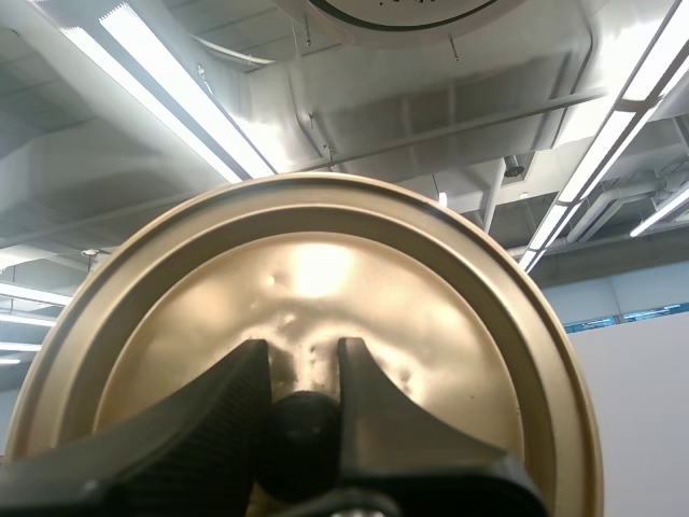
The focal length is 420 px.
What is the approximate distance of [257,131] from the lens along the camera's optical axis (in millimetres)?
2115

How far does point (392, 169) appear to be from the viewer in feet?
8.38

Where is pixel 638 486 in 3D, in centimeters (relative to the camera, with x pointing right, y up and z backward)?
(30.9, -24.7, -44.6)

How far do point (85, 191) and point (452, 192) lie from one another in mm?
2607

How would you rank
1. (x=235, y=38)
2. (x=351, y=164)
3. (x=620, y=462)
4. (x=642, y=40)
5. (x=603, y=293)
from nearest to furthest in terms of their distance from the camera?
(x=620, y=462), (x=642, y=40), (x=235, y=38), (x=351, y=164), (x=603, y=293)

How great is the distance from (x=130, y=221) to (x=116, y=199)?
0.29m

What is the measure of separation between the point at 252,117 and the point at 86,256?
333.5 cm

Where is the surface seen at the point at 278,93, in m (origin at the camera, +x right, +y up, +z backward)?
(-0.366, 0.813, -2.068)

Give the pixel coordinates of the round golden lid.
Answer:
(311,269)

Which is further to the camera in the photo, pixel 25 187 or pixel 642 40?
pixel 25 187

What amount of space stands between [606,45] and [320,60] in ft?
4.12

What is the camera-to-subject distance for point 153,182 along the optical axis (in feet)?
7.91

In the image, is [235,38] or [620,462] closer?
[620,462]

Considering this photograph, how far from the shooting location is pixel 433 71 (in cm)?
185.8

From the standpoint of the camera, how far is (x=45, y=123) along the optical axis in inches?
119.93

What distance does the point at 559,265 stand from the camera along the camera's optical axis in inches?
189.36

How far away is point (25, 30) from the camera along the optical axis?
1462mm

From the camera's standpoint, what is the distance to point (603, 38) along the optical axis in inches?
67.42
